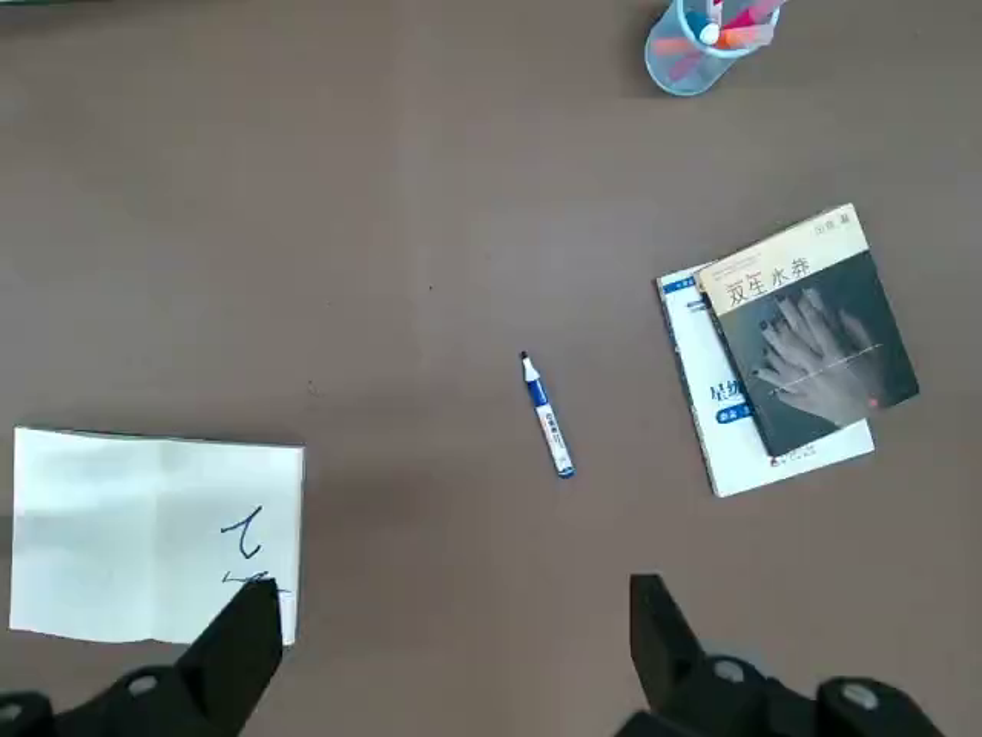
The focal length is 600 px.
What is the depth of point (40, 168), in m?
0.59
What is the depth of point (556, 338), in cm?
61.3
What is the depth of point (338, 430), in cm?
61.3
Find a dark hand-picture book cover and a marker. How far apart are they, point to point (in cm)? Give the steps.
Dark hand-picture book cover: at (800, 303), depth ≈ 59.0 cm
Marker: at (533, 383), depth ≈ 60.9 cm
Difference in the image plane ≈ 27.8 cm
Depth difference = 60.9 - 59.0 = 1.9 cm
Distance = sqrt(difference in the image plane^2 + depth difference^2) = sqrt(27.8^2 + 1.9^2) = 27.9 cm
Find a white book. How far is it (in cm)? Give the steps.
Position in the image: (141, 533)
Edges: (14, 532), (298, 544)
Span in pixels = sqrt((298 - 14)^2 + (544 - 532)^2) = 284 px
Physical span ≈ 28.7 cm
Depth = focal length * physical span / span in pixels = 600 * 28.7 / 284 = 60.6 cm
